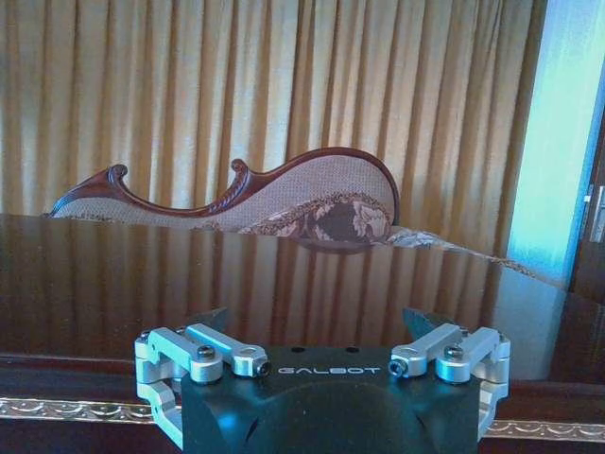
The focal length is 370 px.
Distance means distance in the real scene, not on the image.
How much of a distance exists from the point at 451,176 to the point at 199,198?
161.9 centimetres

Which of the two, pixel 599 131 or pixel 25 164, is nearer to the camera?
pixel 599 131

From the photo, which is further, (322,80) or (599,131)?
(322,80)

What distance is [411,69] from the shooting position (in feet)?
7.577

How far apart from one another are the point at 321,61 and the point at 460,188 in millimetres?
1217

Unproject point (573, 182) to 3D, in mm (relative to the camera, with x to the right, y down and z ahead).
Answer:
(1240, -211, 1649)

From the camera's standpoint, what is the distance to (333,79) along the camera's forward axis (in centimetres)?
229.4

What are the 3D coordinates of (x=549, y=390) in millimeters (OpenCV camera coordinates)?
(161, 103, 234)

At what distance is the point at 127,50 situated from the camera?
2131 mm

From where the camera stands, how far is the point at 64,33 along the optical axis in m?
2.087

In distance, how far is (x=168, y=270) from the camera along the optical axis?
1.292ft

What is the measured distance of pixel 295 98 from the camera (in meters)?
2.250

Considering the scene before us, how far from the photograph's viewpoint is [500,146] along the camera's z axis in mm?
2411

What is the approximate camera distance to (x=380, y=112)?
234.1cm

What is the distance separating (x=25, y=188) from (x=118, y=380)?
252.3 cm

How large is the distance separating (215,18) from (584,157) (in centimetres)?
204.6

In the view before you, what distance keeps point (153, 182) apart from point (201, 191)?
0.291 meters

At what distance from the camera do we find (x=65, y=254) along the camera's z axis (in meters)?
0.415

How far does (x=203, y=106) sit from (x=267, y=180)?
30.01 inches

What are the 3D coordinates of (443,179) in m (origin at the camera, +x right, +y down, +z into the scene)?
(0.957, -0.327, 2.422)

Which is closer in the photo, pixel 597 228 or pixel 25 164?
pixel 597 228
